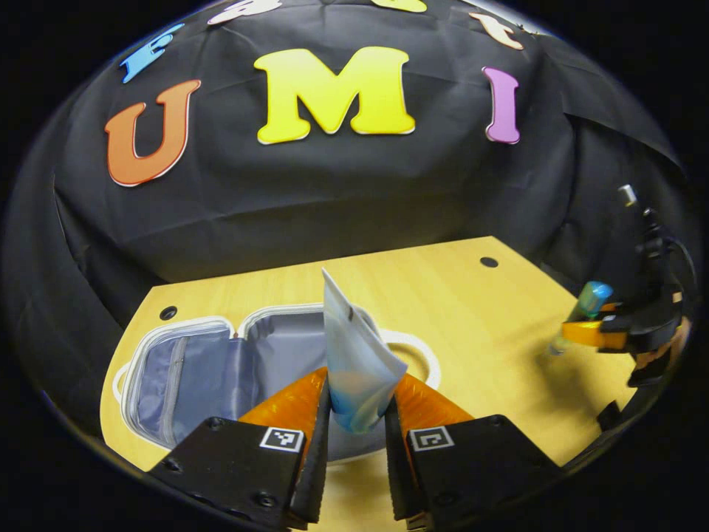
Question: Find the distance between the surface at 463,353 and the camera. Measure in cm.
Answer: 30.5 cm

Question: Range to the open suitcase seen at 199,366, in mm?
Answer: 256 mm

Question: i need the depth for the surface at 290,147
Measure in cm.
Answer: 40.6 cm

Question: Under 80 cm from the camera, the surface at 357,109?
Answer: yep

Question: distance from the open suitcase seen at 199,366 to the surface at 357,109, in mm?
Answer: 593 mm

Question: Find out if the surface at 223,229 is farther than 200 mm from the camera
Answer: yep

